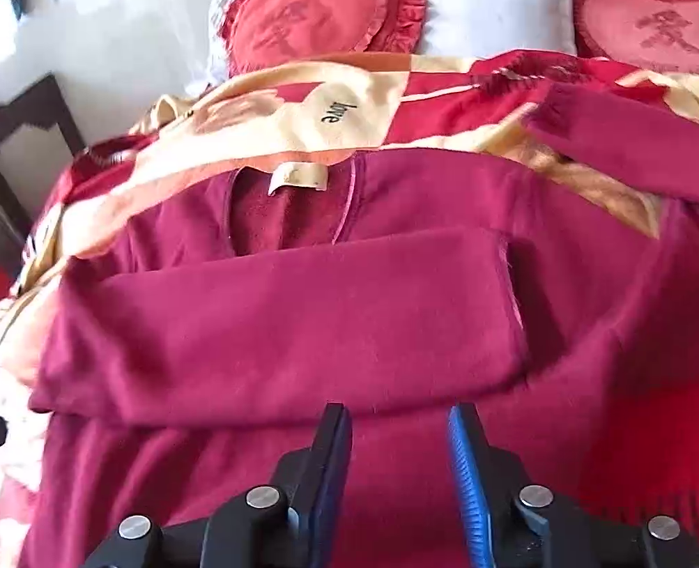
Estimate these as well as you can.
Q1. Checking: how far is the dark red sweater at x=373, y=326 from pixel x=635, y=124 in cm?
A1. 23.4

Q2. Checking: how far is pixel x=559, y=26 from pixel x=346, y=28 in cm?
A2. 37.9

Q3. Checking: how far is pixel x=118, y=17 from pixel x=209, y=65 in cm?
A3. 64.9

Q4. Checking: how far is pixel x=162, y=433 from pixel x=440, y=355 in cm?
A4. 16.9

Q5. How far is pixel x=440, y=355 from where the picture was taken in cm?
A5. 19.3

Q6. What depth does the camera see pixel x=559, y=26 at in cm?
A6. 59.9

